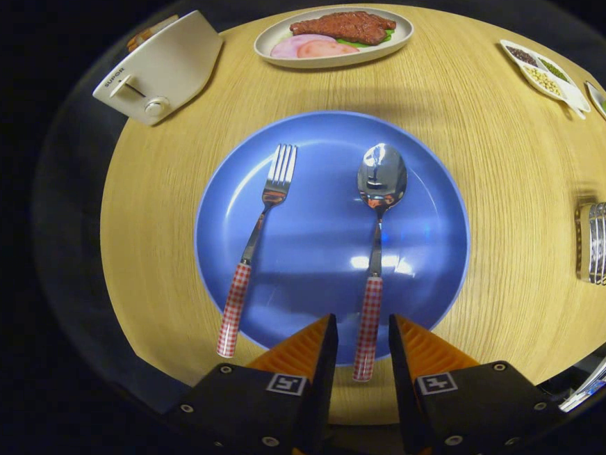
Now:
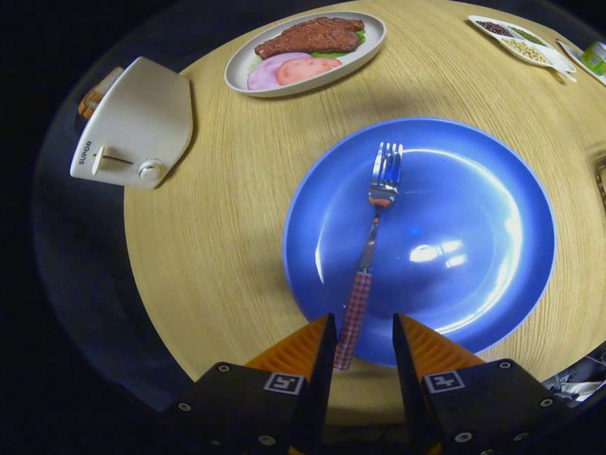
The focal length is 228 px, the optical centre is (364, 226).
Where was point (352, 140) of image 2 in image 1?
[344, 119]
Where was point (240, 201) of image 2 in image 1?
[223, 151]
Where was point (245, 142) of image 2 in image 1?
[248, 100]
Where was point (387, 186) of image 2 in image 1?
moved
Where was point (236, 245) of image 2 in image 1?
[203, 192]
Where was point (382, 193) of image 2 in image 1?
moved
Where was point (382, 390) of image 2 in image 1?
hidden
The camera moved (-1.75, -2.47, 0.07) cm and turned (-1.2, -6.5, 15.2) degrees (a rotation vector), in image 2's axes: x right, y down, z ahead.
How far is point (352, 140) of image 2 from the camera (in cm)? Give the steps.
In image 1: (344, 119)
Lens distortion: too large to triangulate
Depth ≈ 15.4 cm
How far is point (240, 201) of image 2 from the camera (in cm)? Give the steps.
In image 1: (223, 151)
Lens distortion: too large to triangulate
Depth ≈ 19.7 cm
